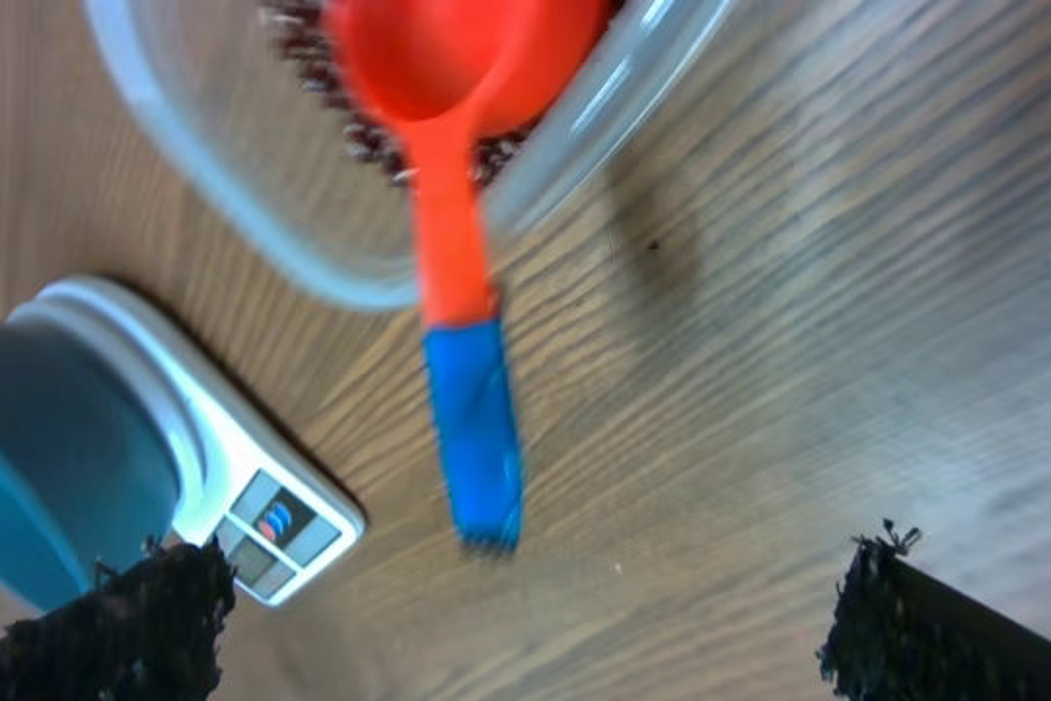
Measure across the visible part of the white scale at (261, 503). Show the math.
Actual size ≈ 20.9 cm
Edge pixels: (41, 294), (319, 572)
Size in the image = sqrt((319 - 41)^2 + (572 - 294)^2) = 393 px
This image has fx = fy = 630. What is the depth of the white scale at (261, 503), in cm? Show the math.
Distance = focal length * actual size / size in the image = 630 * 20.9 / 393 = 33.5 cm
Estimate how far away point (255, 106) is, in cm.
24.3
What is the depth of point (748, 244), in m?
0.183
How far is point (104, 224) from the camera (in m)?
0.326
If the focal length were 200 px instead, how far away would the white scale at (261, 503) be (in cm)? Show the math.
Distance = focal length * actual size / size in the image = 200 * 20.9 / 393 = 10.6 cm
